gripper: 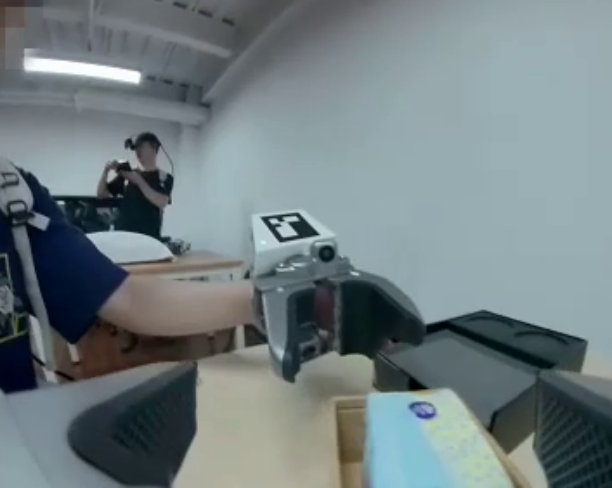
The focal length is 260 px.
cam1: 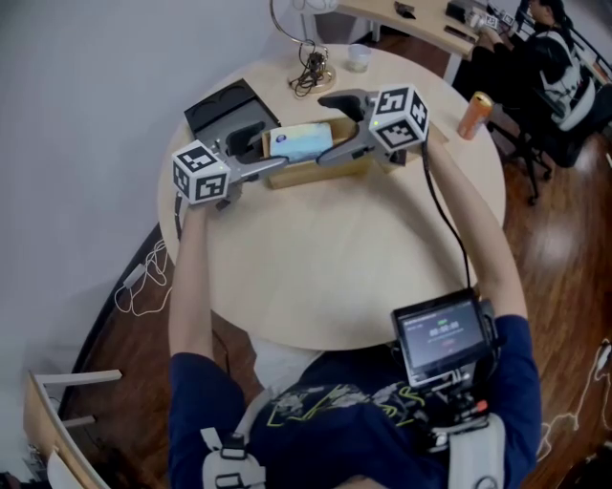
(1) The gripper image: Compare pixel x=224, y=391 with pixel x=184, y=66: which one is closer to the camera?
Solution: Pixel x=224, y=391.
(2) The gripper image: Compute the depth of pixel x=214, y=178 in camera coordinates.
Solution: ~2.77 meters.
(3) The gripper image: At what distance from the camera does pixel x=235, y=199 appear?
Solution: ~2.31 meters.
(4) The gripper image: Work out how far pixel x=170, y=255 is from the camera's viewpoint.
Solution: ~1.57 meters.
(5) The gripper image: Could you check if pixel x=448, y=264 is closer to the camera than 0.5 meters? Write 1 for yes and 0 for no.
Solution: 0
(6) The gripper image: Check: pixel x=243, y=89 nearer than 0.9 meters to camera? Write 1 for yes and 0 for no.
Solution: 0
